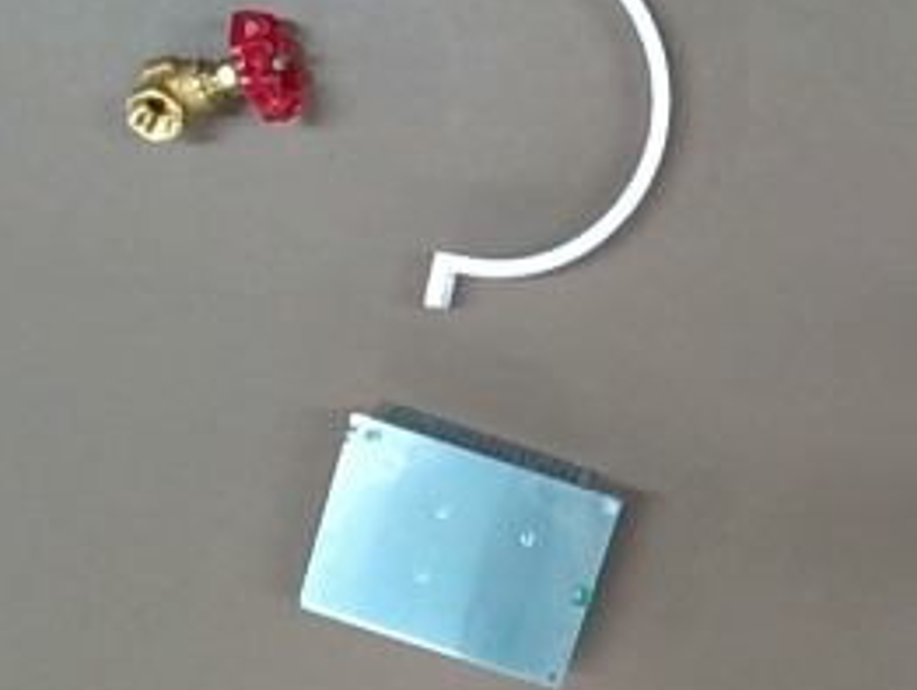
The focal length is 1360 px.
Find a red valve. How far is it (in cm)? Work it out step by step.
Pixel: (271, 61)
Endpoints: (252, 10), (288, 120)
Size in pixels = √((288 - 252)² + (120 - 10)²) = 116 px
Physical size ≈ 5.0 cm
Depth = focal length × physical size / size in pixels = 1360 × 5.0 / 116 = 58.6 cm
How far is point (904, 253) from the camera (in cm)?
63.3
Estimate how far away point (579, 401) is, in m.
0.652
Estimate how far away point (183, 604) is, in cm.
67.8
